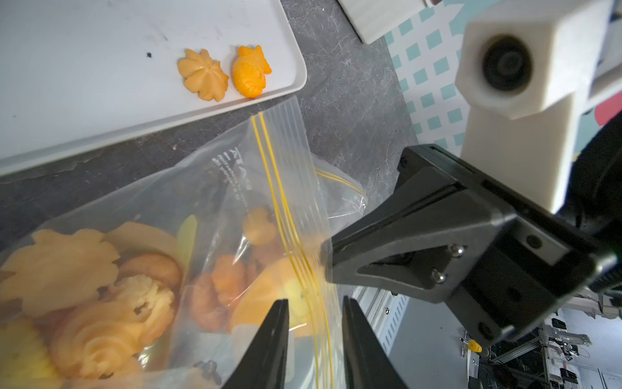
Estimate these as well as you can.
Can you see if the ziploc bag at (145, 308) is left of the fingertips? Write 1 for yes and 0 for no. 1
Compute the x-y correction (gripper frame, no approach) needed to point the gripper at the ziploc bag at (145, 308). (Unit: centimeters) 9.7 to the left, 2.7 down
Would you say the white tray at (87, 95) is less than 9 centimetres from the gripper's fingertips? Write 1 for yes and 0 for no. 0
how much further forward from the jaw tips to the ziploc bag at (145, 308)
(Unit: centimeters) 2.1
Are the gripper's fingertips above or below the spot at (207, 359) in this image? above
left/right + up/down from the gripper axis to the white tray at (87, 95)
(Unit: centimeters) 15.1 to the left, 7.5 up
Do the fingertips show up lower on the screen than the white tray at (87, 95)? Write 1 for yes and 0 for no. 1
